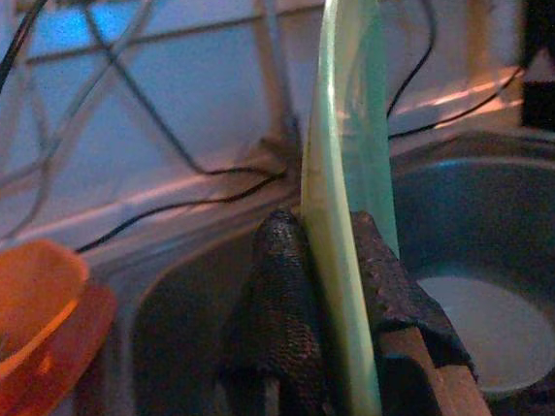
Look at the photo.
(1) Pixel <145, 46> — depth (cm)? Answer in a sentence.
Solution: The camera sees pixel <145, 46> at a depth of 39.5 centimeters.
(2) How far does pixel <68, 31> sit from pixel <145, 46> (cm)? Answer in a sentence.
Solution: The estimated distance from pixel <68, 31> to pixel <145, 46> is 6.8 centimeters.
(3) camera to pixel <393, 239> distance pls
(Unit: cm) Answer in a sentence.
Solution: Along the camera's viewing axis, pixel <393, 239> is 21.2 centimeters out.
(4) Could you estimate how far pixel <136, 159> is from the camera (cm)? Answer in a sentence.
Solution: From where the picture was taken, pixel <136, 159> is about 44.0 centimeters away.
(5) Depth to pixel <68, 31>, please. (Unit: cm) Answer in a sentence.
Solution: The depth at pixel <68, 31> is 36.2 centimeters.
